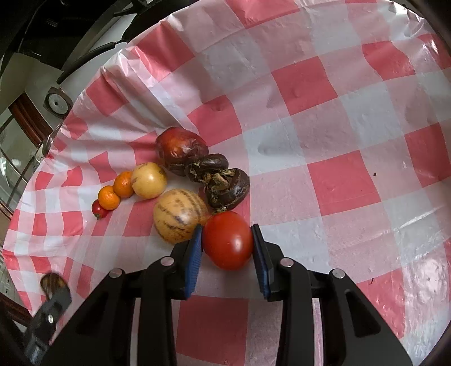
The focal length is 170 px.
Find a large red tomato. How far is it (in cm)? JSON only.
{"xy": [227, 241], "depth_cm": 10.0}
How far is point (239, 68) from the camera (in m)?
0.146
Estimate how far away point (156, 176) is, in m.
0.202
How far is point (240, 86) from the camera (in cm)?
16.6
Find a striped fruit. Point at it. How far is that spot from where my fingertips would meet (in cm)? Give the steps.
Where the fingertips would meet: pixel (228, 234), depth: about 12.9 cm
Striped fruit: pixel (180, 215), depth: about 12.3 cm
Ahead = object depth - fingertip depth = 12.3 - 12.9 = -0.6 cm
Right of the fingertips: about -3.5 cm
Down from the fingertips: about -1.5 cm
Total distance = sqrt(ahead^2 + right^2 + down^2) = sqrt((-0.6)^2 + (-3.5)^2 + (-1.5)^2) = 3.9 cm
